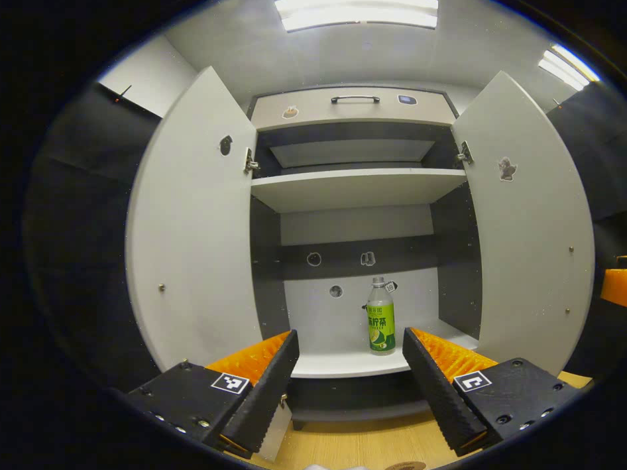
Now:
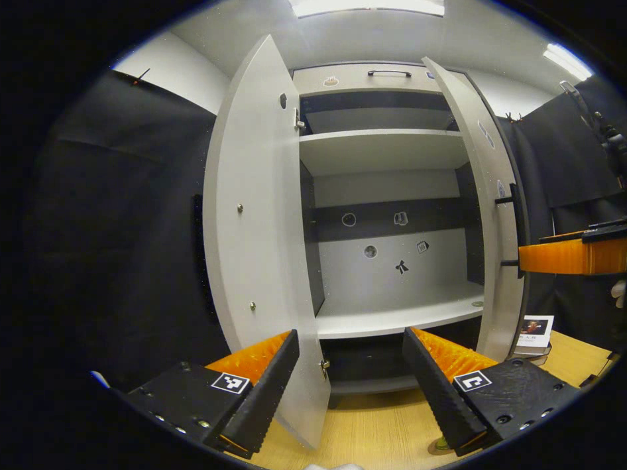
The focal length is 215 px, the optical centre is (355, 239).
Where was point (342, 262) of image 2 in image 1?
[308, 301]
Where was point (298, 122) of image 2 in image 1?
[250, 163]
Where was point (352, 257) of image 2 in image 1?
[318, 296]
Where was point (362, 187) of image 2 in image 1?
[329, 225]
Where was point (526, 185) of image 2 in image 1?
hidden
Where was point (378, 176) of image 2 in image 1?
[345, 213]
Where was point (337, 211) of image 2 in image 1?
[302, 250]
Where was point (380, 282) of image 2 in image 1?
[345, 322]
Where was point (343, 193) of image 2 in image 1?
[309, 232]
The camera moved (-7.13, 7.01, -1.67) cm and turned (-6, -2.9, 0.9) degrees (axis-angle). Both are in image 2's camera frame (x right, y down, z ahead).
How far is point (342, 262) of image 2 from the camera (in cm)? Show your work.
Same point in image 1: (308, 301)
Lens distortion: too large to triangulate
Depth by eye ~ 65.5 cm
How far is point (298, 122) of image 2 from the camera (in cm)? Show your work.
Same point in image 1: (250, 163)
Lens distortion: too large to triangulate
Depth by eye ~ 36.5 cm
